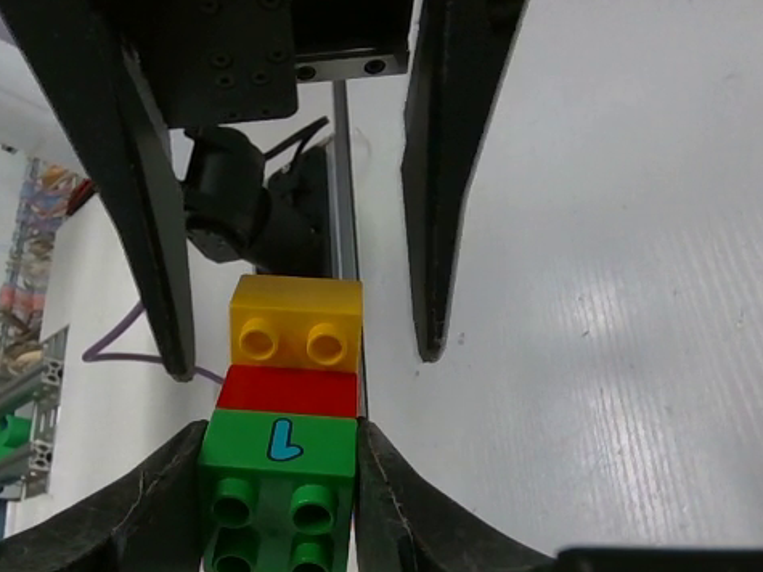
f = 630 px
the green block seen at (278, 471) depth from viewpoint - 12.2 cm.
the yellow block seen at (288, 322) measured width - 3.0 cm.
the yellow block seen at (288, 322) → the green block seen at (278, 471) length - 3.9 cm.
